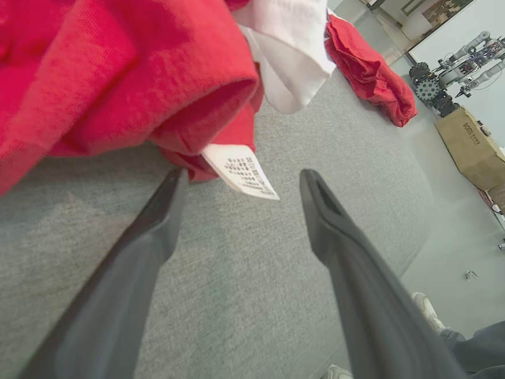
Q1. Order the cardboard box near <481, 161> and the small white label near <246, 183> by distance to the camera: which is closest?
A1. That's the small white label.

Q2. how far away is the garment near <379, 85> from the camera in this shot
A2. I'd estimate 34.8 centimeters.

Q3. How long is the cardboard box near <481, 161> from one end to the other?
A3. Estimated 65.1 centimeters.

